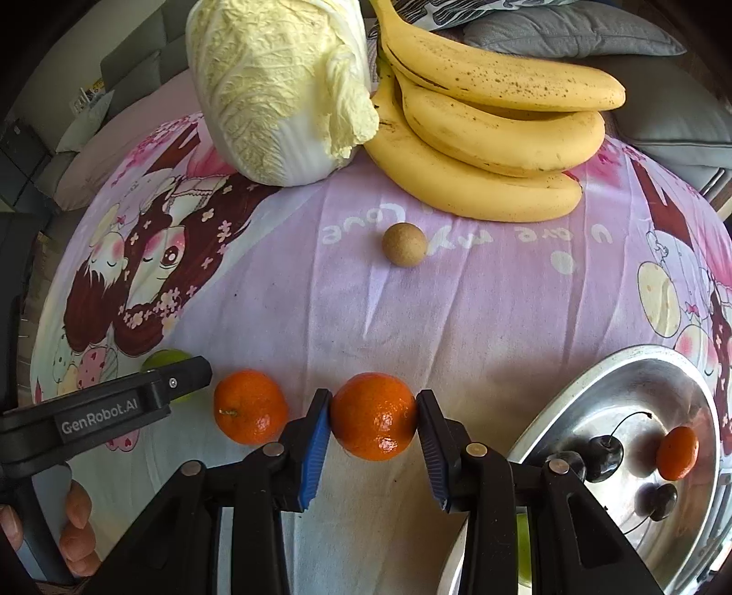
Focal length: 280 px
Input: Not the length, the width: how wide is the mandarin seen at x=373, y=415?
A: 3.4 cm
B: 15.9 cm
C: 1.6 cm
D: 7.3 cm
Output: A
Input: What is the Euclidean distance between the metal bowl seen at x=595, y=389 and the mandarin seen at x=373, y=415?
A: 1.2 cm
B: 2.5 cm
C: 11.0 cm
D: 5.2 cm
Output: C
Input: What is the distance between the camera and the metal bowl seen at x=595, y=389?
A: 10.4 cm
B: 21.8 cm
Output: A
